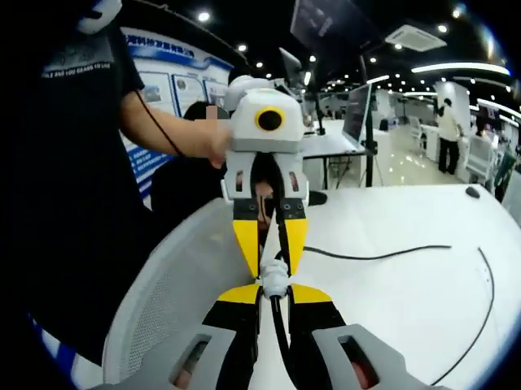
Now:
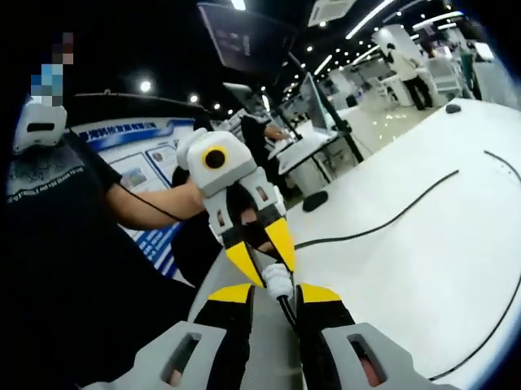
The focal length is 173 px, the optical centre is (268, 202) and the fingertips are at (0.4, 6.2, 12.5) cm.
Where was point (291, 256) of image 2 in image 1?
[297, 258]
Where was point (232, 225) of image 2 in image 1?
[250, 196]
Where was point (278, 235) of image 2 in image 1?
[295, 234]
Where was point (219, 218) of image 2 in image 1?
[237, 180]
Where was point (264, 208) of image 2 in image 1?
[291, 198]
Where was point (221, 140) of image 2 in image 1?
[285, 106]
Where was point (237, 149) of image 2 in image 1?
[294, 124]
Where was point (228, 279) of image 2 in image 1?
[203, 236]
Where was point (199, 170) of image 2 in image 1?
[246, 121]
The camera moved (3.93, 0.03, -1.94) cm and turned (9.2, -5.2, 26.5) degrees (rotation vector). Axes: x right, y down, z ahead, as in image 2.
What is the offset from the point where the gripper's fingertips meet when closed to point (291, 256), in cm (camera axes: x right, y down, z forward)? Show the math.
Same point in image 1: (297, 258)
Lens distortion: small
Corrected for the turn = (297, 258) rotated by (-9.2, 5.2, -26.5) degrees = (346, 267)
Shift in x = 346 - 291 = 55 px
Pixels from centre = 346 - 268 = 78 px
Depth = (focal length × move right - pixels from centre × move ahead) / shift = (173 × 3.93 - 78 × (-1.94)) / 55 = (679.89 - (-151.32)) / 55 = 831.21 / 55 = 15.1 cm
Right of the camera ≈ 2.2 cm
Down from the camera ≈ 4.9 cm
Offset = (right, down, depth) - fingertips = (2.2, 4.9, 15.1) - (0.4, 6.2, 12.5) = (1.8, -1.3, 2.6) cm
Would the fingertips close on that exact spot? no
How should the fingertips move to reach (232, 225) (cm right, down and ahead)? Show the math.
Same point in image 1: (250, 196)
Lens distortion: small
Corrected for the turn = (250, 196) rotated by (-9.2, 5.2, -26.5) degrees = (271, 228)
Shift in x = 271 - 232 = 39 px
Pixels from centre = 271 - 268 = 3 px
Depth = (focal length × move right - pixels from centre × move ahead) / shift = (173 × 3.93 - 3 × (-1.94)) / 39 = (679.89 - (-5.82)) / 39 = 685.71 / 39 = 17.6 cm
Right of the camera = (x - centre x) × depth / focal length = (232 - 268) × 17.6 / 173 = -3.7 cm
Down from the camera = (y - centre y) × depth / focal length = (225 - 202) × 17.6 / 173 = 2.3 cm
Offset = (right, down, depth) - fingertips = (-3.7, 2.3, 17.6) - (0.4, 6.2, 12.5) = (-4.1, -3.9, 5.1) cm
Would the fingertips close on that exact spot? no
